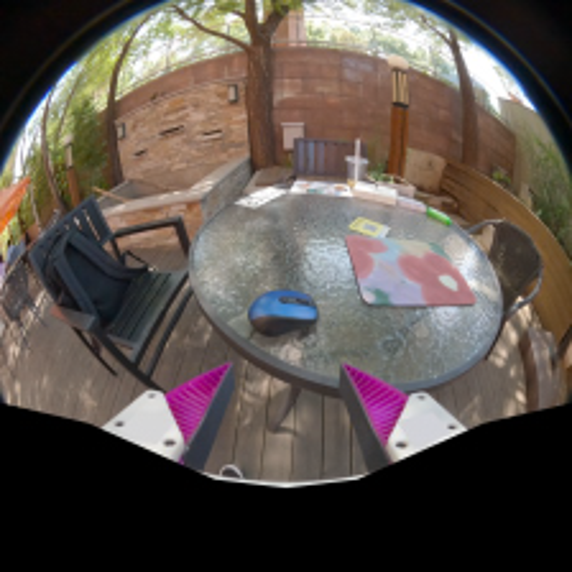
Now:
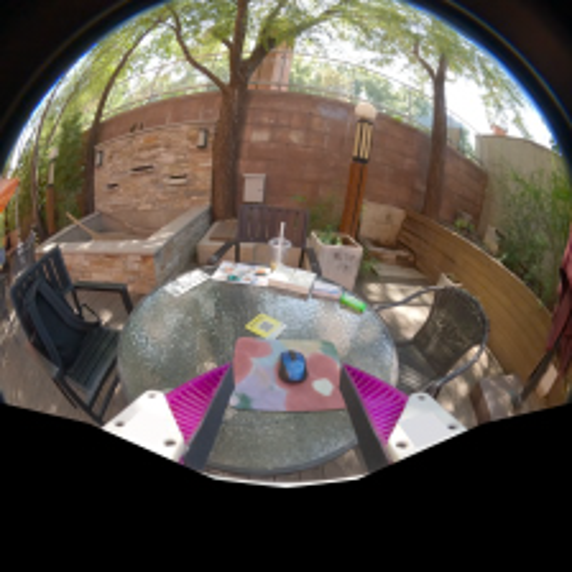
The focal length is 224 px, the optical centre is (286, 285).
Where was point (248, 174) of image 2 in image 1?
[286, 123]
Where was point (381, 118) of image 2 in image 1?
[411, 70]
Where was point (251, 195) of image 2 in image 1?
[291, 143]
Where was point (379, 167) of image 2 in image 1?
[415, 115]
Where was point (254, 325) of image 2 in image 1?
[357, 226]
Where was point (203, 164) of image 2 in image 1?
[237, 118]
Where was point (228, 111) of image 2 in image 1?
[256, 66]
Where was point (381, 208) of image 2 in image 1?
[422, 154]
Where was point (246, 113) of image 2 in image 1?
[274, 68]
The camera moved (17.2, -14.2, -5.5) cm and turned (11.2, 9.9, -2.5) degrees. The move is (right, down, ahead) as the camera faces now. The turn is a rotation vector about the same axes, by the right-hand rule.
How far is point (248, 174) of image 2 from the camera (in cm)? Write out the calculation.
In image 1: (286, 123)
Lens distortion: too large to triangulate
Depth: about 310.5 cm
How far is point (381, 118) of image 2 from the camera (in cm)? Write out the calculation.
In image 1: (411, 70)
Lens distortion: too large to triangulate
Depth: about 272.4 cm
